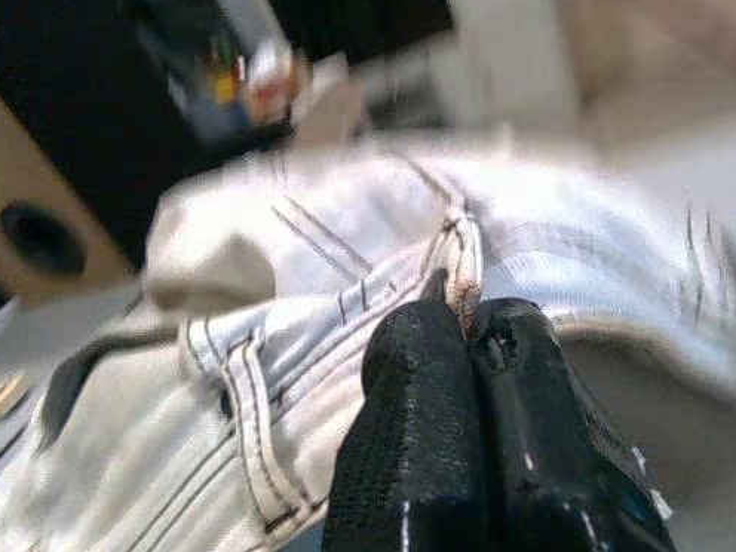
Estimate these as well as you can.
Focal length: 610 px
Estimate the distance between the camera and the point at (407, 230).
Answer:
13.9cm
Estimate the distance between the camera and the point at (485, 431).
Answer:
6.6cm
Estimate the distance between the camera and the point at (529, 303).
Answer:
8.7cm
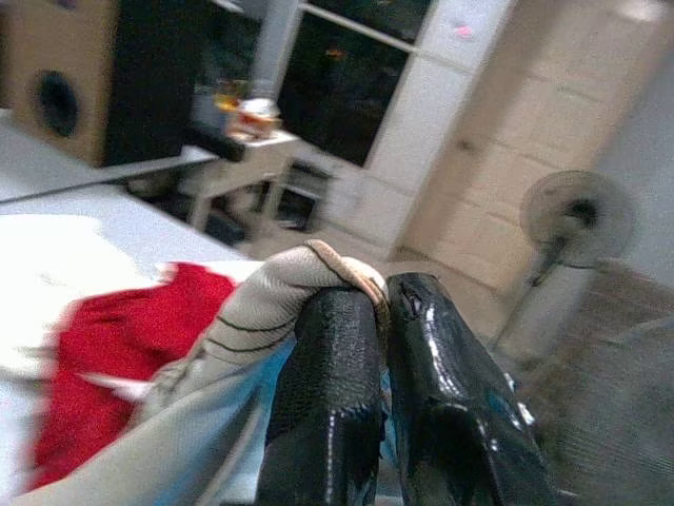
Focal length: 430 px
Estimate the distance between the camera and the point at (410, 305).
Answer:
7.8cm
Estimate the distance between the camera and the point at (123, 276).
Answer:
53.9cm
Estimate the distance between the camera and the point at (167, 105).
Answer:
87.7cm
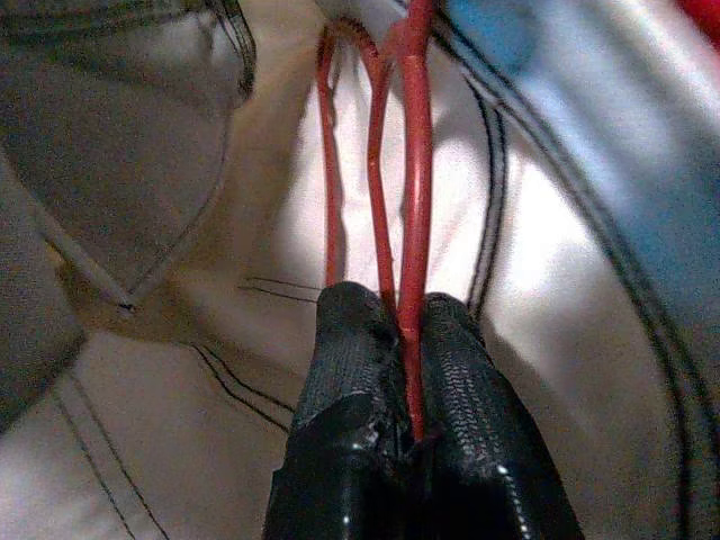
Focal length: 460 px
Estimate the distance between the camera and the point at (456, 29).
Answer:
8.8cm
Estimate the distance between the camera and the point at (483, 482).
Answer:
5.5cm
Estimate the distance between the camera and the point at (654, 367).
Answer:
7.8cm
